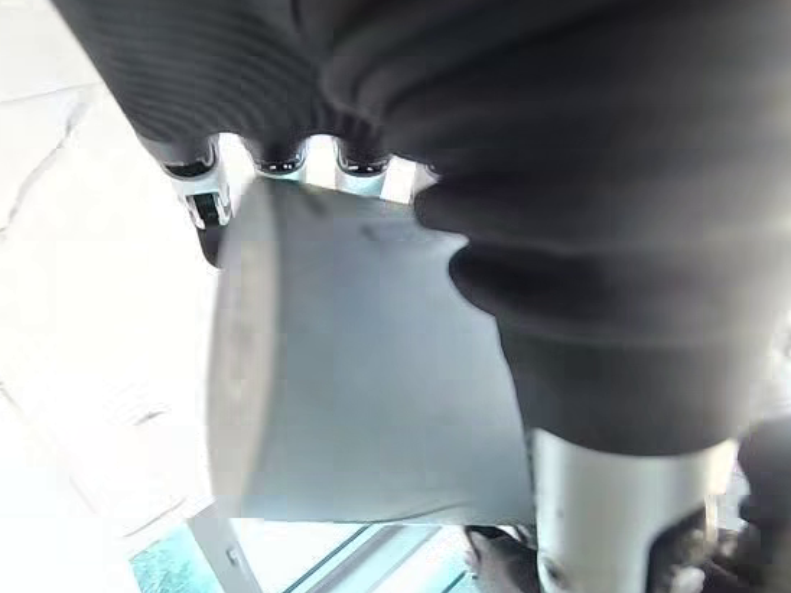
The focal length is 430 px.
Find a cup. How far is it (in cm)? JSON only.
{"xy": [363, 383], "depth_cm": 8.5}
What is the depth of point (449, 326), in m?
0.089
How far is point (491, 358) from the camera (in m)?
0.088
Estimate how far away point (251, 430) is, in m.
0.082
